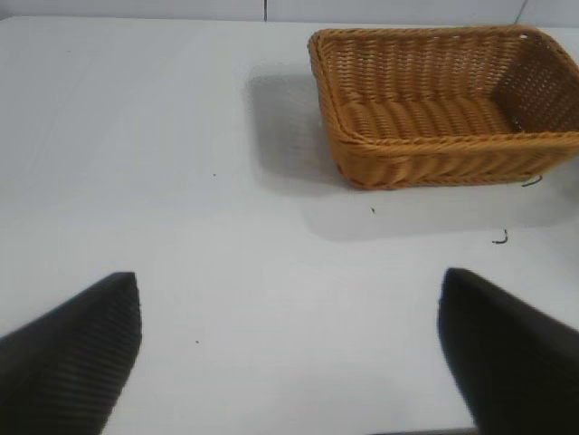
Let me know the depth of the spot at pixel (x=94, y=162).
0.48 m
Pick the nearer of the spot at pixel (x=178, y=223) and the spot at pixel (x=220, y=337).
the spot at pixel (x=220, y=337)
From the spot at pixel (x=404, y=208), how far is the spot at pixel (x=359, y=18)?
0.35 m
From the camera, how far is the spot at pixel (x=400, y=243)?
0.44 m
